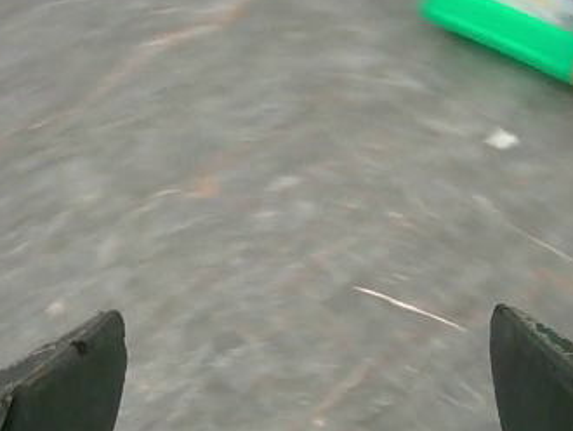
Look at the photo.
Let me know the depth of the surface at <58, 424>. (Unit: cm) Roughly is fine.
11 cm.

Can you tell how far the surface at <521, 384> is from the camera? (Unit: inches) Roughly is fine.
5 in.

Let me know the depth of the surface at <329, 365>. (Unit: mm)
409 mm.

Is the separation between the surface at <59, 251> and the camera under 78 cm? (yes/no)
Yes.

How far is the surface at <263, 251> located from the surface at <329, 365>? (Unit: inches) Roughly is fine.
4 in.

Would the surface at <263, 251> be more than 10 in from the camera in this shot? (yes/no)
Yes.

